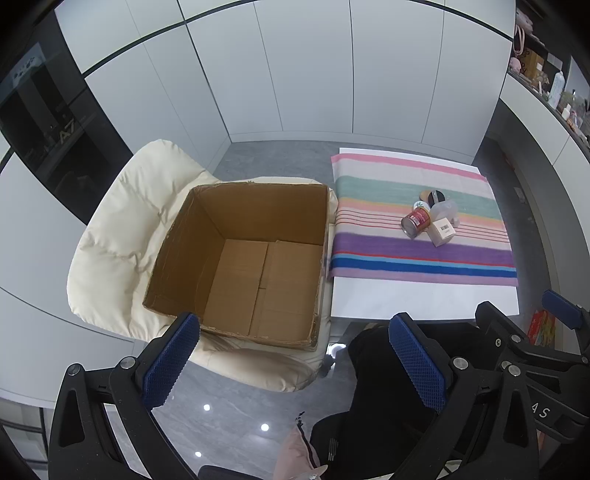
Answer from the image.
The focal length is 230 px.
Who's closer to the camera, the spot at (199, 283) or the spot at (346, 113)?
spot at (199, 283)

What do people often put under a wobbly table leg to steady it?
A folded piece of paper

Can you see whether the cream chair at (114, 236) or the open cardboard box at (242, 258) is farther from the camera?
open cardboard box

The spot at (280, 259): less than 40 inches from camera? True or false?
True

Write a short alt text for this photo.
Overhead view of a padded seat and striped cloth

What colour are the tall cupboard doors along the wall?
The cupboard doors are white.

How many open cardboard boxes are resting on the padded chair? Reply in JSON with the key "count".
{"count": 1}

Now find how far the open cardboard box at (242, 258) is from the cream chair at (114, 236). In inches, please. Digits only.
13.5

